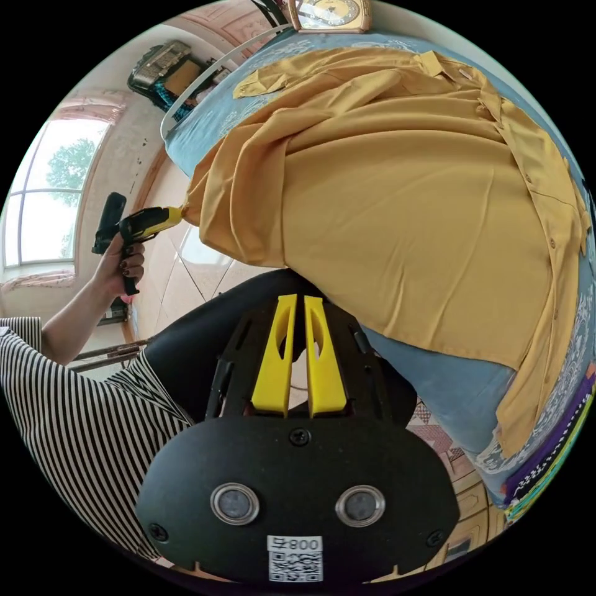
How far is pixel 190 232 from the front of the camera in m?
1.395

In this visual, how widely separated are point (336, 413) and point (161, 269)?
2400 mm

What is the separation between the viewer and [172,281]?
156.5 cm

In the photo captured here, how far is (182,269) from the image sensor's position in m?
1.477

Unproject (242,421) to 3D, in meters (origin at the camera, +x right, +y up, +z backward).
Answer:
(-0.019, -0.039, -0.047)

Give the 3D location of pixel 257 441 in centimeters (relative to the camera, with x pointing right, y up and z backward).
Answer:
(-1.3, -4.3, -4.3)

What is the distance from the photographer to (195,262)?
1366 millimetres

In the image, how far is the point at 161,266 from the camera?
1.688 meters

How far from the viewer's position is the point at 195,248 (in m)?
1.364

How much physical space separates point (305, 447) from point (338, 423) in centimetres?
1.3

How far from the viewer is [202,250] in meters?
1.320

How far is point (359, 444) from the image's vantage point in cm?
4.2

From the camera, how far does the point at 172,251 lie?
5.109 ft

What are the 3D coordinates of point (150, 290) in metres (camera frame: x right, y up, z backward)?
(-2.014, 0.161, -1.841)
